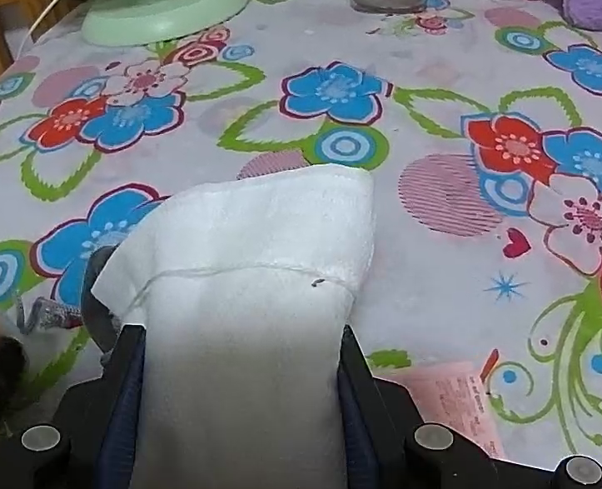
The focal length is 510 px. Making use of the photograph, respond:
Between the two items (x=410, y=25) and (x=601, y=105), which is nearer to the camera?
(x=601, y=105)

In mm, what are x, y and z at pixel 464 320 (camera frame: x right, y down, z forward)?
(66, 31, 200)

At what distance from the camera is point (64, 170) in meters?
0.289

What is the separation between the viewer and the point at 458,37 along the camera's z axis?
1.268 feet

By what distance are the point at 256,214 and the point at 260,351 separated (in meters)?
0.036

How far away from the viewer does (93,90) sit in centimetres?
36.5

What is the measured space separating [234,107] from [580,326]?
0.244 metres

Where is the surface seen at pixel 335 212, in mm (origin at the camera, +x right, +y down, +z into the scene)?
(8, -8, 121)

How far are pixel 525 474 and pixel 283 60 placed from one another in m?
0.347

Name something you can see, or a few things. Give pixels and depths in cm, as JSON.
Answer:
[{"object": "floral tablecloth", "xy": [407, 74], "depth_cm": 34.3}, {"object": "pink pack", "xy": [457, 391], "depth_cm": 17.0}, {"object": "folded white towel", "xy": [249, 299], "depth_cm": 10.9}]

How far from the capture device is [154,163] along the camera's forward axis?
11.32 inches

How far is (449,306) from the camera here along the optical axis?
0.205 m

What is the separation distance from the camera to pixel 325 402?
0.321 feet

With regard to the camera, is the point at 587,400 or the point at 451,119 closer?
the point at 587,400

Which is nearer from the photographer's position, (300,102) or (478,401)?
(478,401)

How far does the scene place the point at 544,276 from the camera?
0.697ft

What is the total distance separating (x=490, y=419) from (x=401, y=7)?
1.234ft

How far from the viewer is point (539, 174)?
259 millimetres
